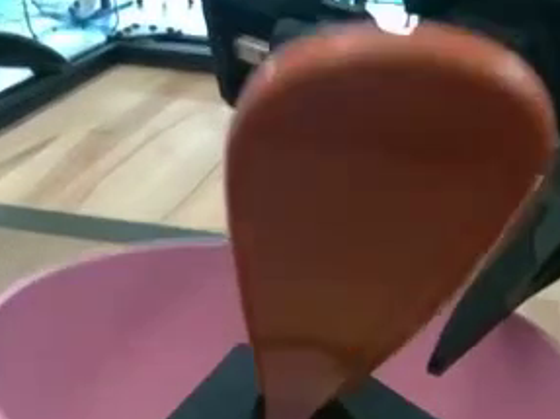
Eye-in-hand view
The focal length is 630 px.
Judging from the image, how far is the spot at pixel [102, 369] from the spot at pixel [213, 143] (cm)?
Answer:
29.5 cm
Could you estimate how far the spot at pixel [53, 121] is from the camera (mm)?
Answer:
501 mm
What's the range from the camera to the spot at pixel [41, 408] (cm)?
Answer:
17.7 cm
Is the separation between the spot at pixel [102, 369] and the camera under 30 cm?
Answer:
yes
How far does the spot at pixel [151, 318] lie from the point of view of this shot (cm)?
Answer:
21.4 cm
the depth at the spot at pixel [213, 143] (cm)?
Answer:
47.9 cm
